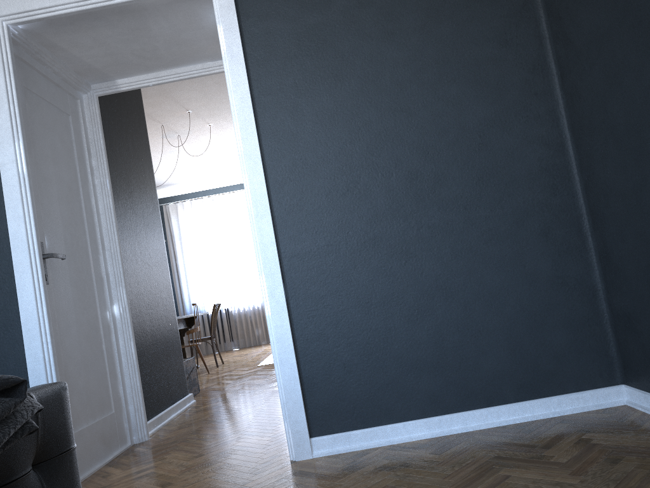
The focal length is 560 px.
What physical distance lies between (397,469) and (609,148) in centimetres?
146

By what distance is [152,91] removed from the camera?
5702 mm

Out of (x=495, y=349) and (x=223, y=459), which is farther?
(x=223, y=459)

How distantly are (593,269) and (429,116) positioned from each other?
38.6 inches

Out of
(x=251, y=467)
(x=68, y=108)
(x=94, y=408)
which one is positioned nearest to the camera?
(x=251, y=467)

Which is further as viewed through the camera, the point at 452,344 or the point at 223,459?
the point at 223,459

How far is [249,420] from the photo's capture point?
11.3 ft

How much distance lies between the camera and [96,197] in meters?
3.46

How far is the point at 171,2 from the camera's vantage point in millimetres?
2783

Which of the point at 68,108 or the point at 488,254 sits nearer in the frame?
the point at 488,254

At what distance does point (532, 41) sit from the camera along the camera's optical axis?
8.27 feet

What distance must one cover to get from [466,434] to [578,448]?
1.63 feet

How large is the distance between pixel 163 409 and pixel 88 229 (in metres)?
1.41

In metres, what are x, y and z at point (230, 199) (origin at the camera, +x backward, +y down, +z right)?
(-10.13, -0.97, -1.70)

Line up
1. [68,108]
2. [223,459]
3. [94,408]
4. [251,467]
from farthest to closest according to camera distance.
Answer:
[68,108], [94,408], [223,459], [251,467]

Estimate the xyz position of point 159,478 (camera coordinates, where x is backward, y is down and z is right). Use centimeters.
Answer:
(-252, 101, -74)

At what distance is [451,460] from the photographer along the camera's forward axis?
2060 mm

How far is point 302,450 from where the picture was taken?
2409mm

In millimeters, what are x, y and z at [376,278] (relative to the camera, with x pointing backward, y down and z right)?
(-2475, 113, 227)

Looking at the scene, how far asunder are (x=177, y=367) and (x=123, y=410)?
3.51 feet

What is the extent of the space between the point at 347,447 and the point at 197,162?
22.6 ft

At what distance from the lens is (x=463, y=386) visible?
2.43m

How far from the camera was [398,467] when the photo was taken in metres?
2.09
